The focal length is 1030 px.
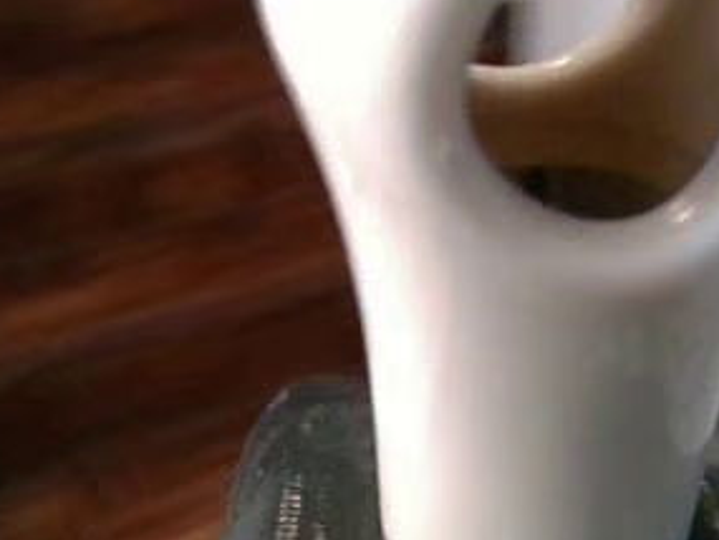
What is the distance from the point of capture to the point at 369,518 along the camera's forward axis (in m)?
0.068

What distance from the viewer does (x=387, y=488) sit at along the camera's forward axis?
64mm

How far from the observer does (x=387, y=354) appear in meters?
0.059

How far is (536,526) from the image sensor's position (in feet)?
0.191

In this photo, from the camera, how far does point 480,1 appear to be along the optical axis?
5.7cm

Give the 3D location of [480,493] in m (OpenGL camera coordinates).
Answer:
(0.007, -0.013, -0.058)

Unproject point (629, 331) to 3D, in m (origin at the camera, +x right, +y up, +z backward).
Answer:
(0.015, -0.003, -0.054)

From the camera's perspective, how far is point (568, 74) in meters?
0.066

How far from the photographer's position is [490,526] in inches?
2.32

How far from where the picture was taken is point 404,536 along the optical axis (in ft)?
0.208
